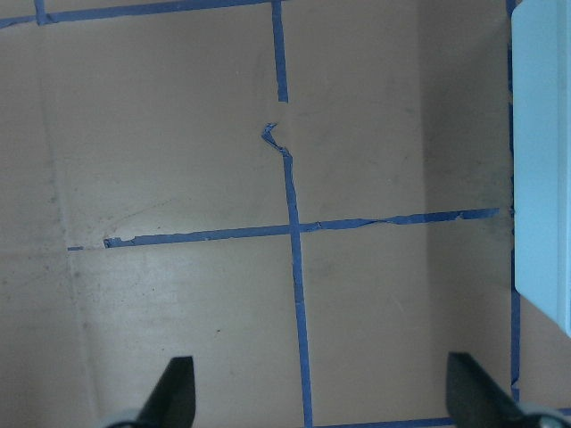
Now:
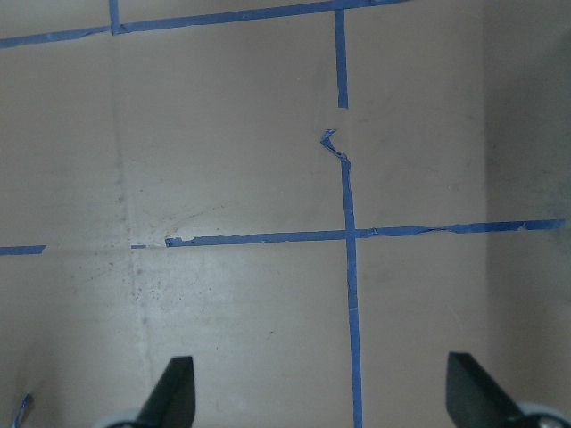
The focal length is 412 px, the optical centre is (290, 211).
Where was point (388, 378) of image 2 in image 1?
[336, 370]
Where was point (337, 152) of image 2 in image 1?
[278, 147]
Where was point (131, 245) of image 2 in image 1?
[67, 247]
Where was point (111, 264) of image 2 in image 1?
[47, 267]
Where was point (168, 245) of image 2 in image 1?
[107, 246]
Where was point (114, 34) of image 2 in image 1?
[40, 24]
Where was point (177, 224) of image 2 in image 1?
[116, 223]
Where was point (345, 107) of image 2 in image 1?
[285, 100]
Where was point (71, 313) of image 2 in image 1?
[5, 321]
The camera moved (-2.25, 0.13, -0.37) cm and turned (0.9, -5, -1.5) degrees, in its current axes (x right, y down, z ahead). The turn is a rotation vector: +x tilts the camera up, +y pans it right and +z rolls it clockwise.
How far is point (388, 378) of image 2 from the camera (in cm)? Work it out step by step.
In image 1: (336, 370)
Lens distortion: small
Without the rotation = (336, 370) rotated by (-0.9, 5, 1.5) degrees = (369, 381)
Disparity in x = 369 - 388 = -19 px
Pixels from centre = 369 - 290 = 79 px
Depth = (focal length × move right - pixels from centre × move ahead) / disparity = (412 × (-2.25) - 79 × (-0.37)) / (-19) = (-927 - (-29.23)) / (-19) = -897.77 / (-19) = 47.3 cm
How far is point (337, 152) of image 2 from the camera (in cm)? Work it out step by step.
In image 1: (278, 147)
Lens distortion: small
Without the rotation = (278, 147) rotated by (-0.9, 5, 1.5) degrees = (316, 154)
Disparity in x = 316 - 337 = -21 px
Pixels from centre = 316 - 290 = 26 px
Depth = (focal length × move right - pixels from centre × move ahead) / disparity = (412 × (-2.25) - 26 × (-0.37)) / (-21) = (-927 - (-9.62)) / (-21) = -917.38 / (-21) = 43.7 cm
